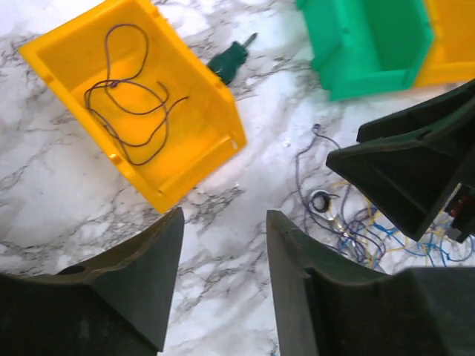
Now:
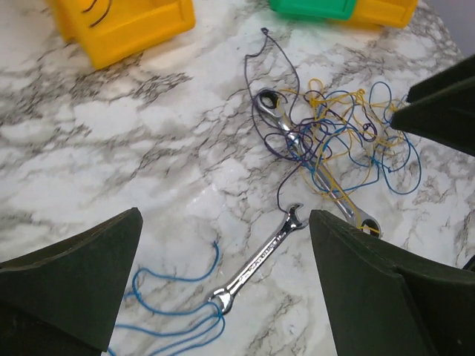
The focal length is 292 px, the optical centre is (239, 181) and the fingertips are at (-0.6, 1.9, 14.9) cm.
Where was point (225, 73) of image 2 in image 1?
[277, 176]
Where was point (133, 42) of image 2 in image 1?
[191, 181]
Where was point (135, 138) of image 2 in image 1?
[198, 263]
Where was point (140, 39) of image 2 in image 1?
[197, 176]
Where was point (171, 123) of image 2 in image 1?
[228, 242]
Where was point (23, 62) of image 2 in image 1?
[100, 208]
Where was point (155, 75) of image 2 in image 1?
[211, 195]
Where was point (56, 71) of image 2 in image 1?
[127, 210]
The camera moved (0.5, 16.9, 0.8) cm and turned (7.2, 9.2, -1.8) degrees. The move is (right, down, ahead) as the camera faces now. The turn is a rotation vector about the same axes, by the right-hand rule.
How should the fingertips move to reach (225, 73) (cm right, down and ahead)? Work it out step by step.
Same point in image 1: (277, 176)
Lens distortion: small
Corrected for the turn = (277, 176) rotated by (-7.2, -9.2, 1.8) degrees = (229, 213)
Disparity in y = 213 - 73 = 140 px
Pixels from centre = 213 - 181 = 32 px
Depth = (focal length * move down - pixels from centre * move ahead) / disparity = (292 * 16.9 - 32 * 0.8) / 140 = (4934.8 - 25.6) / 140 = 4909.2 / 140 = 35.1 cm
Right of the camera: about -1.6 cm
Down from the camera: about -13.1 cm
Offset = (right, down, depth) - fingertips = (-1.6, -13.1, 35.1) - (-0.6, 1.9, 14.9) = (-1.0, -15.0, 20.2) cm
Between the fingers? no
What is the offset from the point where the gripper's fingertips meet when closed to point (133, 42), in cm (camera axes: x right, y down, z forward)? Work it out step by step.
Same point in image 1: (191, 181)
Lens distortion: small
Corrected for the turn = (191, 181) rotated by (-7.2, -9.2, 1.8) degrees = (140, 216)
Disparity in y = 216 - 42 = 174 px
Pixels from centre = 216 - 181 = 35 px
Depth = (focal length * move down - pixels from centre * move ahead) / disparity = (292 * 16.9 - 35 * 0.8) / 174 = (4934.8 - 28) / 174 = 4906.8 / 174 = 28.2 cm
Right of the camera: about -10.3 cm
Down from the camera: about -13.6 cm
Offset = (right, down, depth) - fingertips = (-10.3, -13.6, 28.2) - (-0.6, 1.9, 14.9) = (-9.7, -15.5, 13.3) cm
Between the fingers? no
